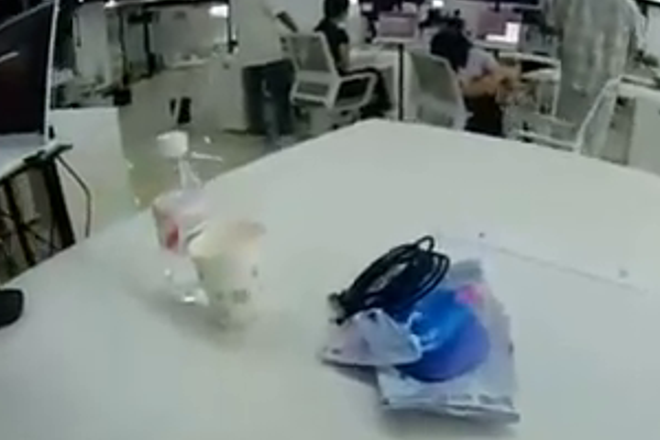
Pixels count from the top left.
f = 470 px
**In photo terms, if a rope tied to the bottle at pixel column 181, row 210 is pulled rightwards, does the bottle at pixel column 181, row 210 move away from the centre or toward the centre?**
Toward the centre

**Starting at the middle of the photo, does the path to the white paper cup head away from or towards the right border?**
Away from

